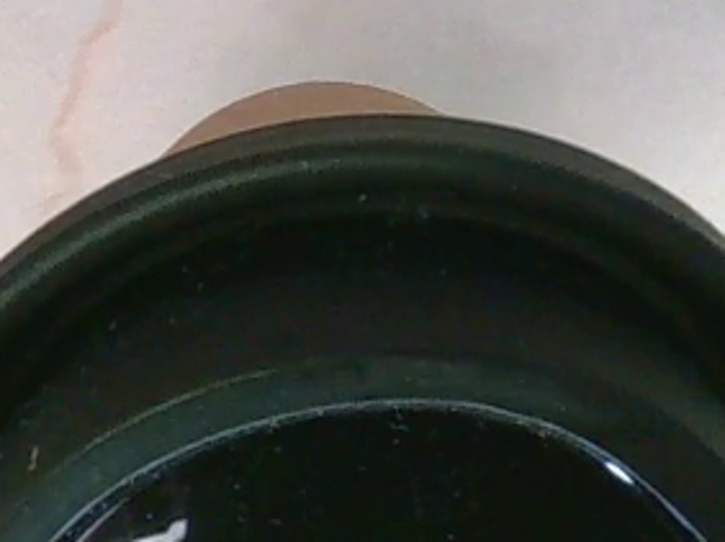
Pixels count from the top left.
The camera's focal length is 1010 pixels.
please estimate depth for the glossy black lid near <356, 381>
6.5 cm

the surface at <528, 88> vs the surface at <345, 178>, which is further away
the surface at <528, 88>

Looking at this photo, what's the depth of the surface at <386, 281>?
7.2 cm

From where this photo was taken, how far away is the surface at <242, 350>?
6.7 cm

Work out how far the surface at <528, 88> is from the glossy black lid near <356, 381>.
14.7 cm

Estimate the camera's range to the surface at <286, 150>.
7.5 cm

Please report the distance between the lens and the surface at <309, 209>.
7.7 cm

